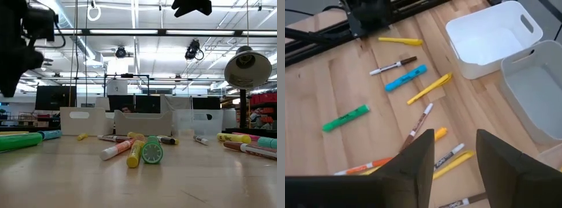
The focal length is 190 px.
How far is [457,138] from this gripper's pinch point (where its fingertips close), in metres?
0.314

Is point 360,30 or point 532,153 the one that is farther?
point 360,30

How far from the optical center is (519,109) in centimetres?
37.6

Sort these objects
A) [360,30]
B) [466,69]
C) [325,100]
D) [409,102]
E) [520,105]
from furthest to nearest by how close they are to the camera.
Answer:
[360,30], [325,100], [409,102], [466,69], [520,105]

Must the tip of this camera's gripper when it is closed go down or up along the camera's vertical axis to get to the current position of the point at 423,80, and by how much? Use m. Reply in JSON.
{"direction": "up", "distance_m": 0.082}

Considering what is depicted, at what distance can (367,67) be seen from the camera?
1.791ft

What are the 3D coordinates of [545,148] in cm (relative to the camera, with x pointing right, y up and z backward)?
(25.5, -9.2, -36.7)

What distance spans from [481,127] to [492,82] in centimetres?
12.3

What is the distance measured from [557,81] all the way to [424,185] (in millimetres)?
469

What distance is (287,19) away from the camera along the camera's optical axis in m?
0.722

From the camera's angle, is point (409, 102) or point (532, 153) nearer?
point (532, 153)

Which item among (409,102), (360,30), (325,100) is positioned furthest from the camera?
(360,30)

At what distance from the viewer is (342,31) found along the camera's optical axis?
1.959ft

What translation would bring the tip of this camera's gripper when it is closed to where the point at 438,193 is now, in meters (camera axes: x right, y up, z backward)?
(0.012, -0.161, -0.265)

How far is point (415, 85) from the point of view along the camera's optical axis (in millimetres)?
491

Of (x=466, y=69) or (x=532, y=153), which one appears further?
(x=466, y=69)

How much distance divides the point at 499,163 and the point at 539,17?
6.360 feet

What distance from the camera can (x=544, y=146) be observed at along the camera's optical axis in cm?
36.9

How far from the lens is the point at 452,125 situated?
427 mm

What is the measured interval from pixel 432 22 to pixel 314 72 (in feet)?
1.249

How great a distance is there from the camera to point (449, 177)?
38.2 cm

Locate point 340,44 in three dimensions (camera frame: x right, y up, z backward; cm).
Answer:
(-25.6, 18.5, -60.1)

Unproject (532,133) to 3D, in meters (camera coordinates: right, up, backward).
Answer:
(0.225, -0.061, -0.364)

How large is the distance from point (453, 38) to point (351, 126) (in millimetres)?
345

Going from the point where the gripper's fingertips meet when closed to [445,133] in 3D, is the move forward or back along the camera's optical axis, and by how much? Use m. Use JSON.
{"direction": "forward", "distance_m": 0.306}

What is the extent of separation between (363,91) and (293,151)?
0.717 ft

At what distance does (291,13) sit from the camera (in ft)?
2.404
